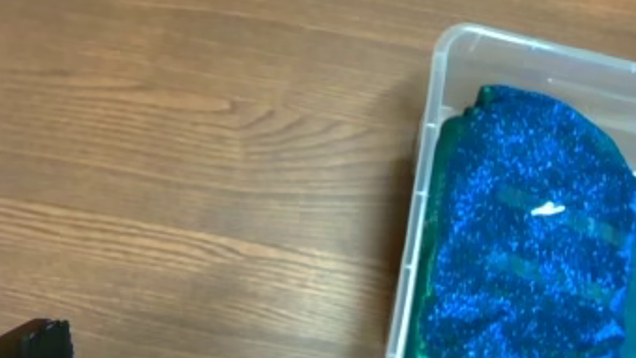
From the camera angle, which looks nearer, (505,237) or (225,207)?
(505,237)

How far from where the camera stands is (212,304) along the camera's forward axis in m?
0.527

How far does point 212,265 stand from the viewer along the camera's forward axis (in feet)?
1.753

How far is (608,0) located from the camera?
2.036 feet

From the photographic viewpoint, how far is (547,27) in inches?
23.96

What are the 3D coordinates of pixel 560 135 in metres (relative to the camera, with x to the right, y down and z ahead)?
(0.178, -0.032, 0.433)

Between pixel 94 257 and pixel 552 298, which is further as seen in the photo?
pixel 94 257

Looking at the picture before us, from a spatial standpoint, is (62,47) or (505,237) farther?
(62,47)

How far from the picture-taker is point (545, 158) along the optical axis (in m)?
0.428

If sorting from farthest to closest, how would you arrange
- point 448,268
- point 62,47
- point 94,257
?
point 62,47
point 94,257
point 448,268

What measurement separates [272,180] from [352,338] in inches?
6.06

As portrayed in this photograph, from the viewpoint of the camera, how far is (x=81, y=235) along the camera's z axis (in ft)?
1.759

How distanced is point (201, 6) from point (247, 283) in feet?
0.888

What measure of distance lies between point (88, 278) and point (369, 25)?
34.5 centimetres

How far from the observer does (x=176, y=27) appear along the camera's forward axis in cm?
58.8

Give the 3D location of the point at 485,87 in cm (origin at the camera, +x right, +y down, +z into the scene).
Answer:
(12.9, -7.1, 45.8)

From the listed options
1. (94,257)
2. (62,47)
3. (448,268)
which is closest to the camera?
(448,268)

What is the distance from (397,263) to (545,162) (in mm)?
170

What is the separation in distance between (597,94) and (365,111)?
0.207 m

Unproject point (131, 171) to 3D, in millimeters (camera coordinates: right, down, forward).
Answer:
(-164, -7, 552)

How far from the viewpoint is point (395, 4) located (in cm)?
60.6

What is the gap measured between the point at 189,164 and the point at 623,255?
36.5 cm

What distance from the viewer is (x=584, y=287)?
41.4cm
